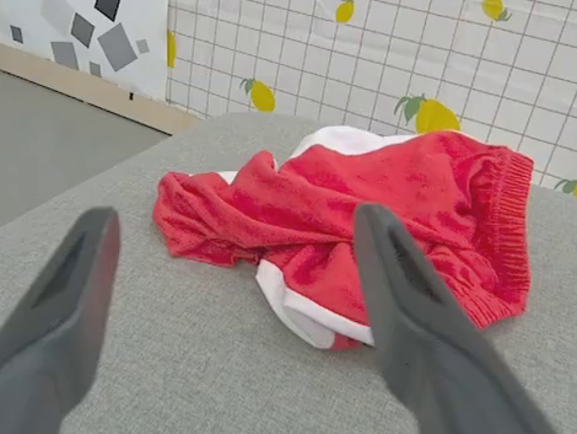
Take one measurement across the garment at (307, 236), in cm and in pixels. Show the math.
Actual size ≈ 20.3 cm
Edge pixels: (163, 232), (526, 243)
Size in pixels = sqrt((526 - 163)^2 + (243 - 232)^2) = 363 px
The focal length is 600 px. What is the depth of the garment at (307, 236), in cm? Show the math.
Depth = focal length * actual size / size in pixels = 600 * 20.3 / 363 = 33.6 cm
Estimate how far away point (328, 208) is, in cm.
31.5
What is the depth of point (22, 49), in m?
1.486
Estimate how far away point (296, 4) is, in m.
1.060
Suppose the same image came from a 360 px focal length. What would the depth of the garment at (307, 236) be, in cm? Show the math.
Depth = focal length * actual size / size in pixels = 360 * 20.3 / 363 = 20.1 cm
